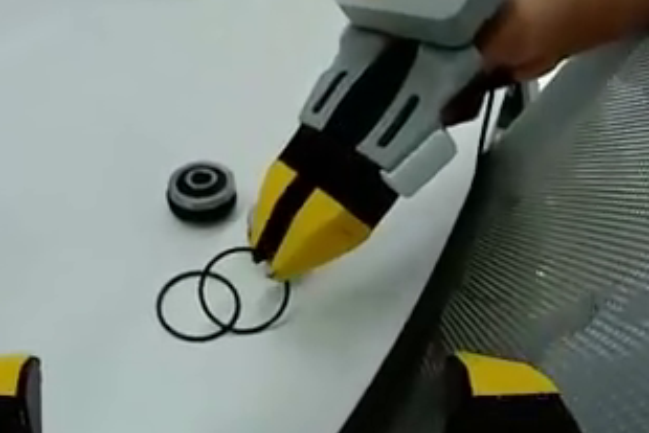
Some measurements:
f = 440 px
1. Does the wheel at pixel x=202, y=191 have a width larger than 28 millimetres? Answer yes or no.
Yes.
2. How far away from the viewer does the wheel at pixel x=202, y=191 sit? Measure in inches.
10.4 inches.
